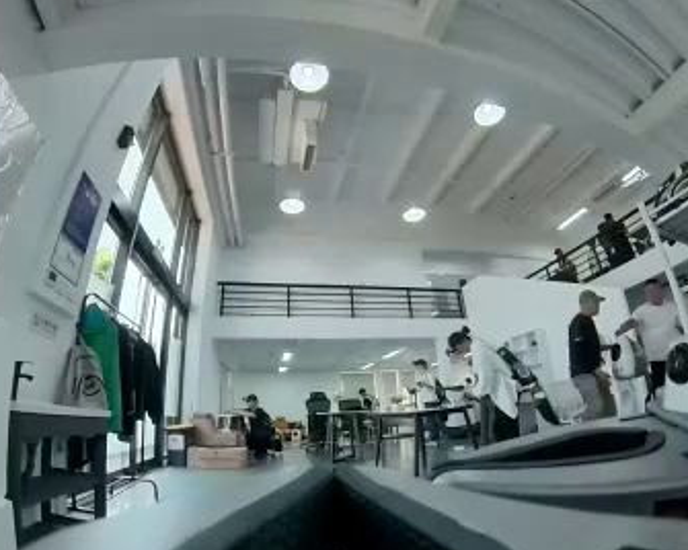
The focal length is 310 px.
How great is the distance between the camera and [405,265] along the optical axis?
7.078 m

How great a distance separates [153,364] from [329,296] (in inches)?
179.35

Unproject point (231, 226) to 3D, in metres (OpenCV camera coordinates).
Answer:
(-2.440, -1.077, 6.493)

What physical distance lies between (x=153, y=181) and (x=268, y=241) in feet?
11.608

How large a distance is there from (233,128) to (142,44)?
395.5 centimetres

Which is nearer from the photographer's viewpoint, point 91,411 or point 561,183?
point 91,411

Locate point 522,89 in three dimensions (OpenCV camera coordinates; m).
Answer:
(1.046, -1.105, 1.573)

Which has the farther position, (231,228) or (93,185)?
(231,228)

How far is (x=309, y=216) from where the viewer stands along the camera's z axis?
7.043 metres

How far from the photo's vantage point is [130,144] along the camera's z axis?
6.899ft

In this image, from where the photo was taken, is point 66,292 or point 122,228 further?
point 122,228

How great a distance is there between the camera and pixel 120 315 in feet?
8.319

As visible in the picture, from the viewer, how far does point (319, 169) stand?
5.966 metres

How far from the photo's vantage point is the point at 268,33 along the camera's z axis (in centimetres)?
124.0

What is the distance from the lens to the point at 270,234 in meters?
7.059

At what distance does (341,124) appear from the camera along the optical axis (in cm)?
514.9

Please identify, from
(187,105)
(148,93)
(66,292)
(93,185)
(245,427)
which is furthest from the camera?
(245,427)

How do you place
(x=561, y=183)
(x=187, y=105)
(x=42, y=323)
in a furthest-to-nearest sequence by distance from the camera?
(x=561, y=183)
(x=187, y=105)
(x=42, y=323)

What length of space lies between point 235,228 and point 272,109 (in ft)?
9.245

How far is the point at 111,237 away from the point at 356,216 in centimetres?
531.3

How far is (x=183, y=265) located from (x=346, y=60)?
4.706 metres

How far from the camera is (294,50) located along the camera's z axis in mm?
1330

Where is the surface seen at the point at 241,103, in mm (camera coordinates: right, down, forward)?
(-1553, -2685, 4400)
